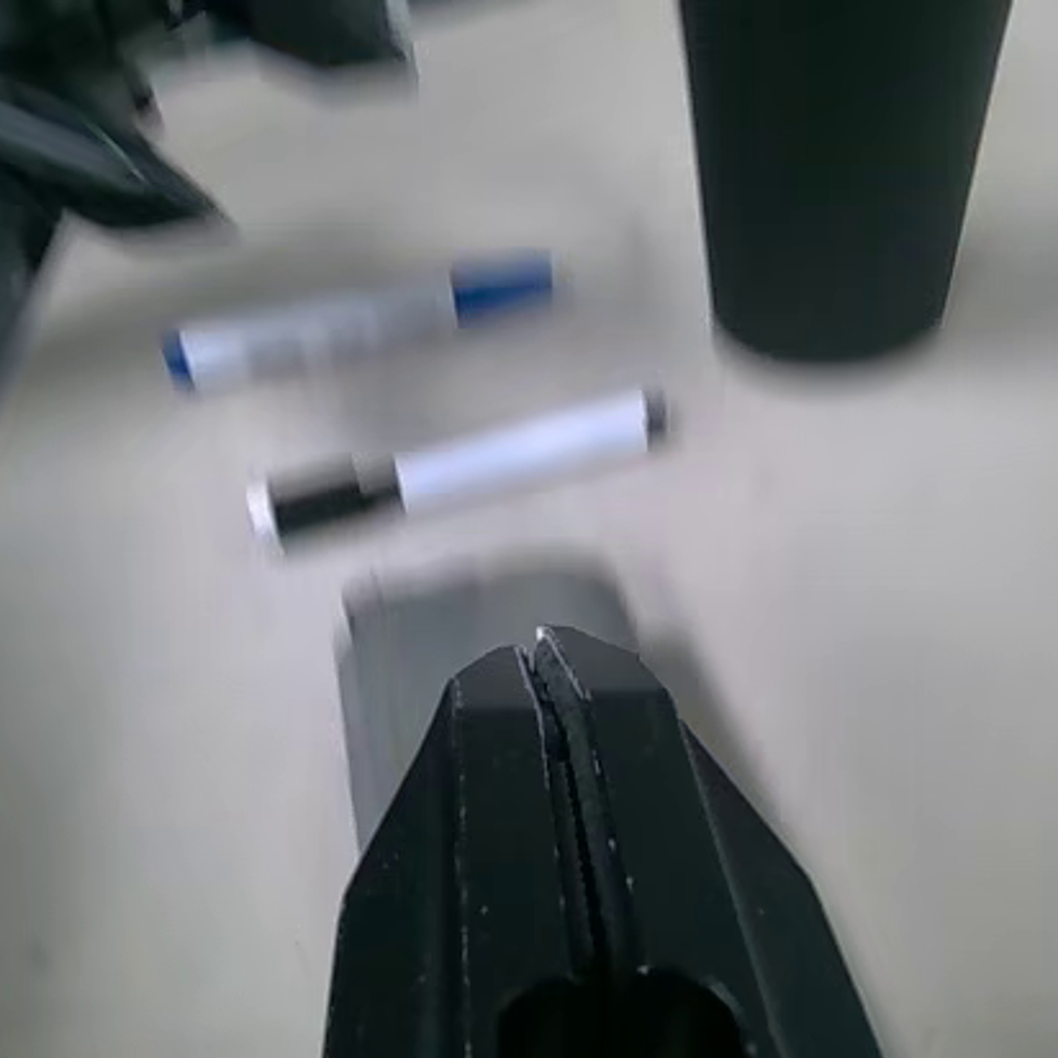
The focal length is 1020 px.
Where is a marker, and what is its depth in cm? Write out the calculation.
Position in the image: (222, 353)
Edge pixels: (167, 365), (553, 280)
Apparent size = sqrt((553 - 167)**2 + (365 - 280)**2) = 395 px
True size ~ 13.1 cm
Depth = focal length * true size / apparent size = 1020 * 13.1 / 395 = 33.8 cm
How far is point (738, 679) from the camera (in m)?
0.206
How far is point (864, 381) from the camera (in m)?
0.263
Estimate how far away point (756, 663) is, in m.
0.208
